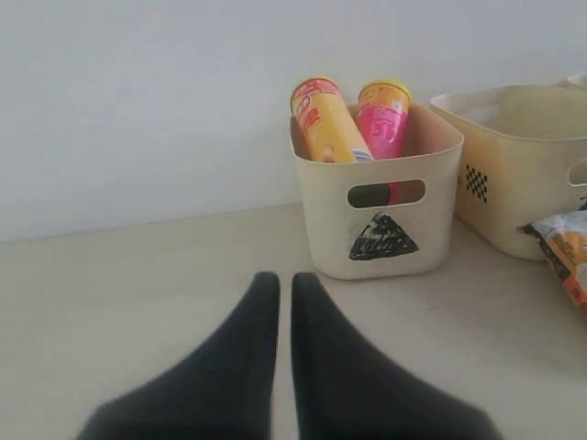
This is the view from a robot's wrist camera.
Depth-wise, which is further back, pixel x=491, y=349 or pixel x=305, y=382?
Pixel x=491, y=349.
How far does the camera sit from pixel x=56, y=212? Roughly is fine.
67cm.
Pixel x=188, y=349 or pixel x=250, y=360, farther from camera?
Pixel x=188, y=349.
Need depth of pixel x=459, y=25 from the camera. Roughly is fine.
60cm.
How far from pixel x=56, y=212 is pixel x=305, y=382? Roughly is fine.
69cm.
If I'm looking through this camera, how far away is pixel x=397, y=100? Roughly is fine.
58cm.
